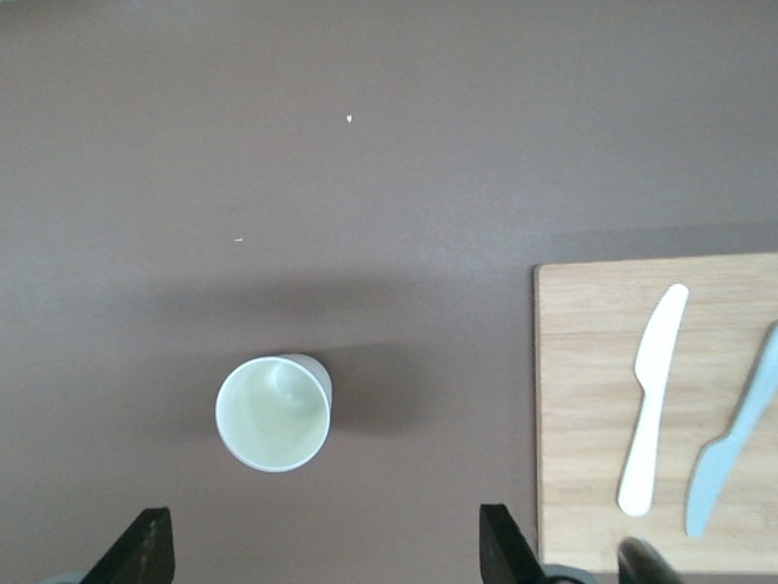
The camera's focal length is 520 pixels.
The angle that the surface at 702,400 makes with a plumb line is 89°.
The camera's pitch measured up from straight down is 3°.
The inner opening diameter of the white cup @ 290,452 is 7 cm.
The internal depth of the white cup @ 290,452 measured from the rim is 8 cm.
